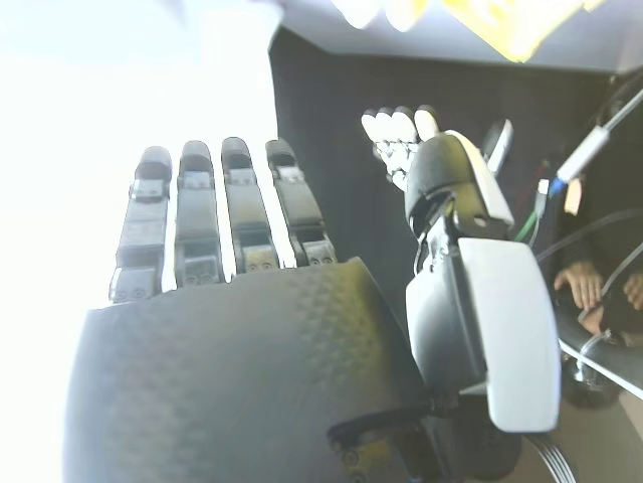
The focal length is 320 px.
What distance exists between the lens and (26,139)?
11.76 inches

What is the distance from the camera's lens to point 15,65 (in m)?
0.283

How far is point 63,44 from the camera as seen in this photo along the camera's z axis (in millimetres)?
308

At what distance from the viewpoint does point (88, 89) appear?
0.328 m

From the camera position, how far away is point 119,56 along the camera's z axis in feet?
1.122
